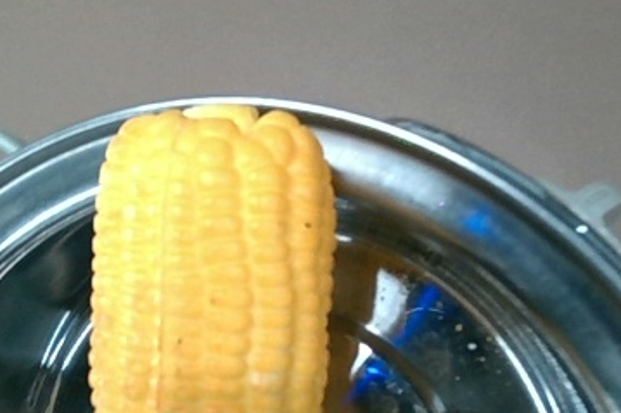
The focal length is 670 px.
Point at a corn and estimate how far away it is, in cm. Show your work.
Location: (213, 228)
Edges: (90, 368), (325, 375)
Apparent span = √((325 − 90)² + (375 − 368)²) = 235 px
True span ≈ 4.6 cm
Depth = focal length × true span / apparent span = 670 × 4.6 / 235 = 13.1 cm
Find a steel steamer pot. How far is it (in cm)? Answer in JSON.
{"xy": [518, 389], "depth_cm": 16.8}
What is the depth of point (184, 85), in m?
0.313
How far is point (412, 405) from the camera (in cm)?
17.1
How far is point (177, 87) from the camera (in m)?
0.314
